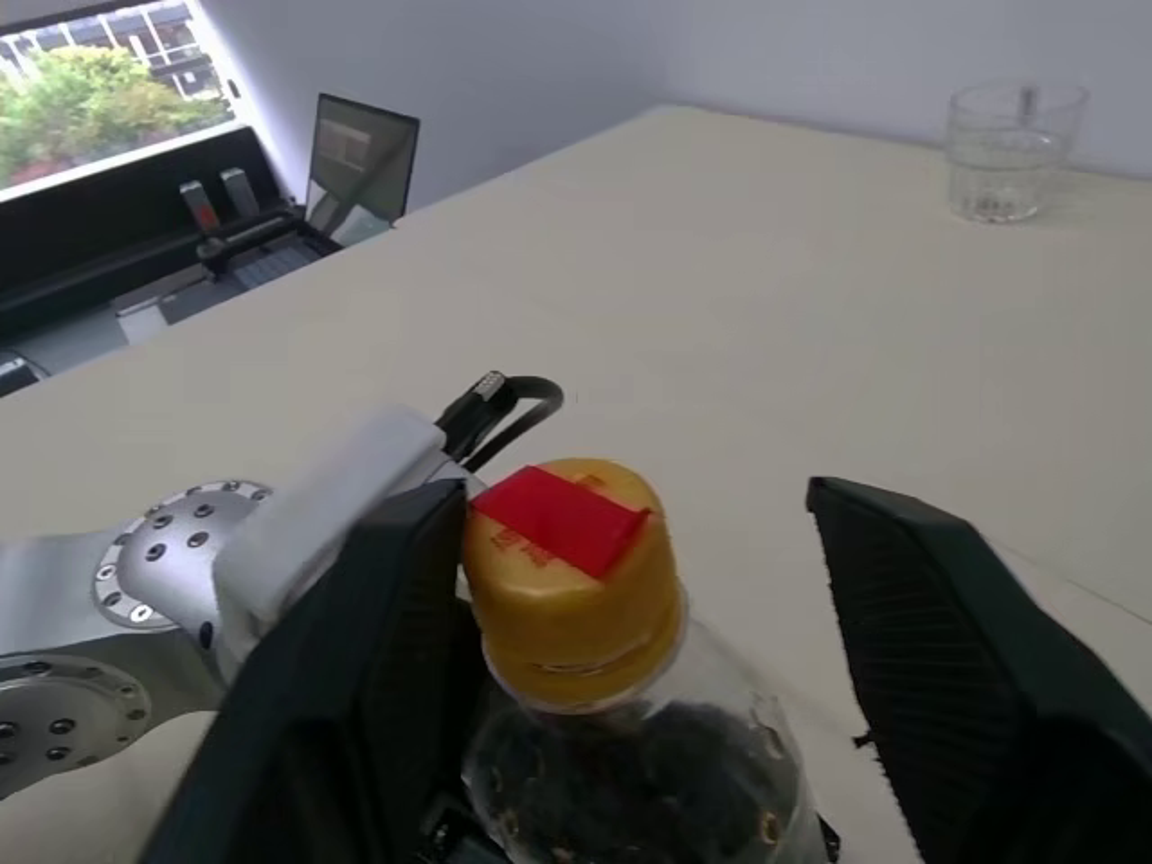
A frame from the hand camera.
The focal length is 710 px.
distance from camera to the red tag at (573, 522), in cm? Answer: About 9.0 centimetres.
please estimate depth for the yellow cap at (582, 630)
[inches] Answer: About 3.3 inches.
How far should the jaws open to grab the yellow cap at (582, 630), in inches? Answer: About 1.0 inches.
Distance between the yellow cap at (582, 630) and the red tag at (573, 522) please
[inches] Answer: About 0.5 inches.
